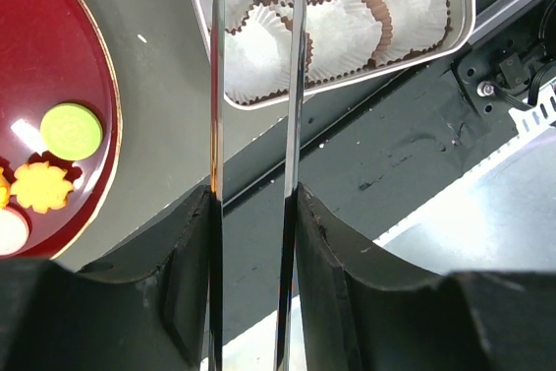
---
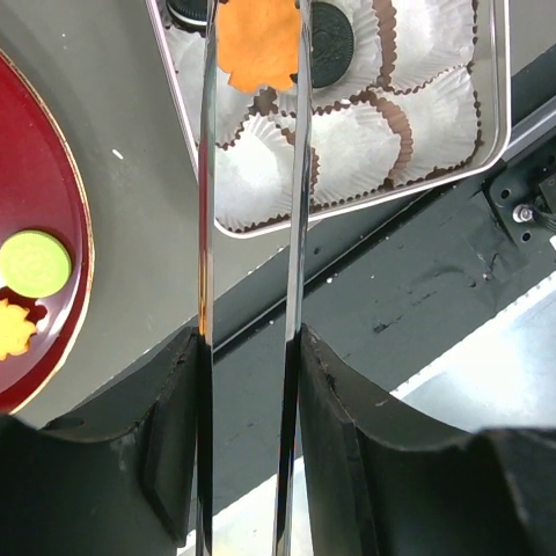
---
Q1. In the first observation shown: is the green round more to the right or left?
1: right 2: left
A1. 2

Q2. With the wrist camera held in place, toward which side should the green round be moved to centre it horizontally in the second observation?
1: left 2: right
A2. 2

